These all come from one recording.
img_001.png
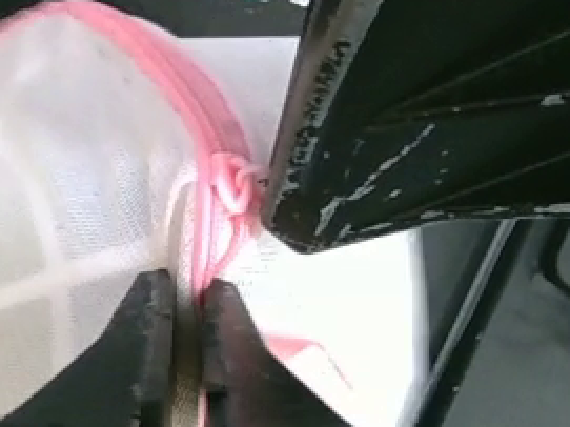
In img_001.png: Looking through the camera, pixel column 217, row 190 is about one hundred forty millimetres away.
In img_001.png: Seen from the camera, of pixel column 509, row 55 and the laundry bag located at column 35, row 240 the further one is the laundry bag located at column 35, row 240.
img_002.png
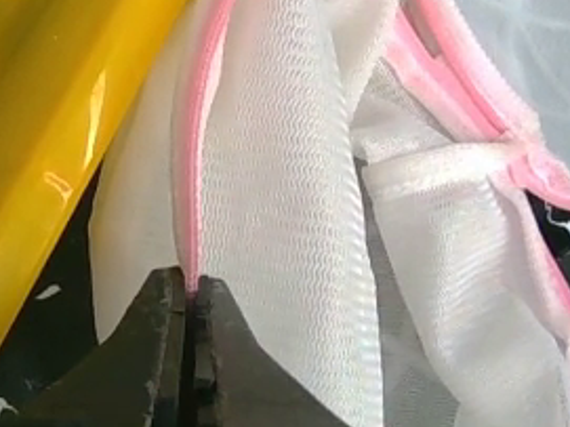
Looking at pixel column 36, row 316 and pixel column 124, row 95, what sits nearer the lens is pixel column 124, row 95.
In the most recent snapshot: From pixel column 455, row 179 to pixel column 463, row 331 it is forty-one millimetres.
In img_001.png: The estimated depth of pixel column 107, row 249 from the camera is one hundred fifty millimetres.
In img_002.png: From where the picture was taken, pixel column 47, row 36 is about one hundred seventy-nine millimetres away.
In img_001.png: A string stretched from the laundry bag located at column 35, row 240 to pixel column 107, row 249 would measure twenty-one millimetres.
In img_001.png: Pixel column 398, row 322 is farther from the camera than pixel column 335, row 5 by eighty-seven millimetres.
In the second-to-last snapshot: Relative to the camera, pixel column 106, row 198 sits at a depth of one hundred fifty-one millimetres.
